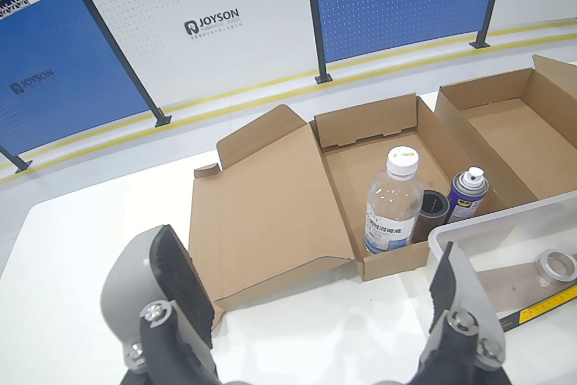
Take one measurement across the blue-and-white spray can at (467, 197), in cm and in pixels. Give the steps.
Physical span ≈ 4.0 cm
Edges: (450, 189), (479, 204)
Apparent span = √((479 − 450)² + (204 − 189)²) = 33 px
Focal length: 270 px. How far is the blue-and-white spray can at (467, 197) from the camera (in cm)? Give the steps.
Distance = focal length × physical span ÷ apparent span = 270 × 4.0 ÷ 33 = 32.7 cm
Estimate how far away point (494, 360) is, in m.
0.08
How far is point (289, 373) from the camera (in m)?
0.33
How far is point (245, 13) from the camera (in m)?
1.87
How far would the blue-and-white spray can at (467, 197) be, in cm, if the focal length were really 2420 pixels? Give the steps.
Distance = focal length × physical span ÷ apparent span = 2420 × 4.0 ÷ 33 = 293.3 cm
